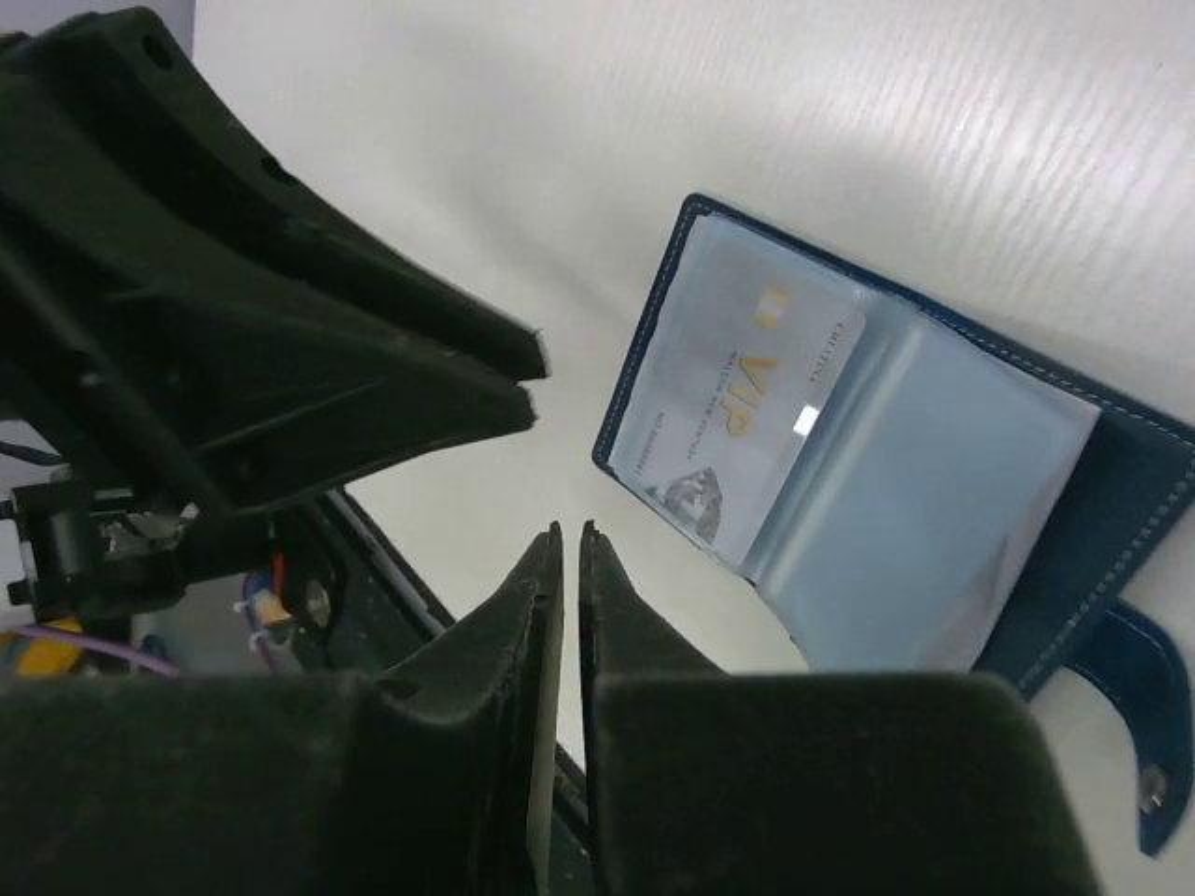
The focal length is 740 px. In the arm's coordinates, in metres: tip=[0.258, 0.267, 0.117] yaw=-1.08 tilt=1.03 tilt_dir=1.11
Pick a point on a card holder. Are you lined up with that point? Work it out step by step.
Card holder: pixel (1130, 486)
Going straight down, the gripper lands at: (795, 496)
Offset right in the picture ≈ 0.080 m
Offset up in the picture ≈ 0.010 m
Picture right, in the arm's axes = (cos(yaw), sin(yaw)) = (cos(-1.08), sin(-1.08)) = (0.471, -0.882)
Picture up, in the arm's axes = (-sin(yaw), cos(yaw)) = (0.882, 0.471)
Move = offset right · picture right + offset up · picture up = 0.080 · (0.471, -0.882) + 0.010 · (0.882, 0.471) = (0.046, -0.066) m
New position = tip + move = (0.258, 0.267) + (0.046, -0.066) = (0.304, 0.201) m
Distance to move = √(0.046² + (-0.066)²) = 0.080 m
Lined up (within 0.02 m)? 0.080 ≥ 0.02, so no
